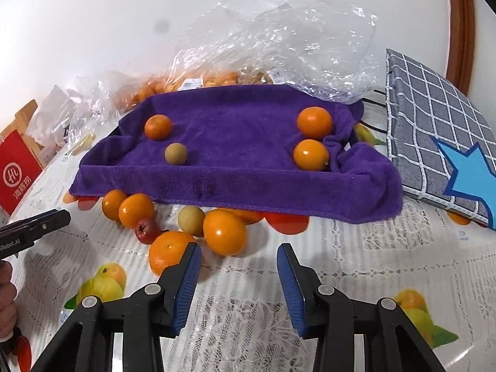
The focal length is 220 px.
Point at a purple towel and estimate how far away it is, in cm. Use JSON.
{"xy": [239, 134], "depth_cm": 27.1}
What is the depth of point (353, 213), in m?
0.16
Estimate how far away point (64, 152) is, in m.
0.36
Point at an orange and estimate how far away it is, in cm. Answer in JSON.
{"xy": [167, 249], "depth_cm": 14.1}
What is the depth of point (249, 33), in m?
0.35
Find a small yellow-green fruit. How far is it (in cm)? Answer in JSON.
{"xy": [177, 153], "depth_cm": 23.0}
